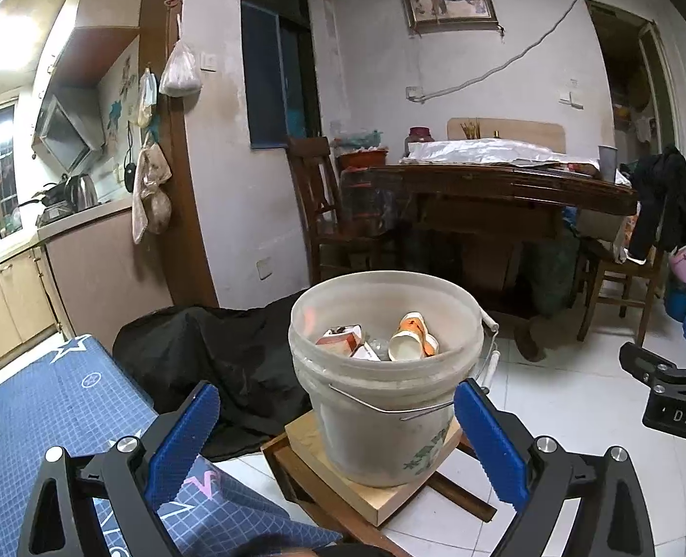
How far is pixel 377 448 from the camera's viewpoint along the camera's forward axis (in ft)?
1.052

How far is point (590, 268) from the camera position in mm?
1122

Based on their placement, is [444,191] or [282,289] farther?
[282,289]

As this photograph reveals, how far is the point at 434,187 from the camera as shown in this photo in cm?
71.6

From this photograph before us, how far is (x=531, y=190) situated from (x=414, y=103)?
133.3 centimetres

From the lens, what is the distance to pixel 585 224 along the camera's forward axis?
1.073m

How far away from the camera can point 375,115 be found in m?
1.739

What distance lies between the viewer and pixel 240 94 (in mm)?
1064

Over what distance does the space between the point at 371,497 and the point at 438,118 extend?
6.088ft

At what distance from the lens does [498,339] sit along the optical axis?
1135 mm

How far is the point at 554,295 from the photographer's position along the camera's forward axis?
1142 millimetres

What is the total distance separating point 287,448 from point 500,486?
0.568m

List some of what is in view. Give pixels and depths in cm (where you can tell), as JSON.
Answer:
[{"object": "low wooden stool", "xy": [374, 493], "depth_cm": 36.5}, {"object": "blue star-patterned cloth", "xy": [43, 416]}, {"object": "white plastic bucket", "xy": [374, 430], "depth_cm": 30.1}]

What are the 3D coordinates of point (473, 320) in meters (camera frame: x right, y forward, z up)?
(0.170, 0.358, -0.053)

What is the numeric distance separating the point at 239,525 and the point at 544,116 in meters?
1.997

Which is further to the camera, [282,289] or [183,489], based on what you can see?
[282,289]

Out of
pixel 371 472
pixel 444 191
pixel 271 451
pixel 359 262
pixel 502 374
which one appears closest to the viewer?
pixel 371 472

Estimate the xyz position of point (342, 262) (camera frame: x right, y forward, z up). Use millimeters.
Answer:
(-1, 1799, 97)
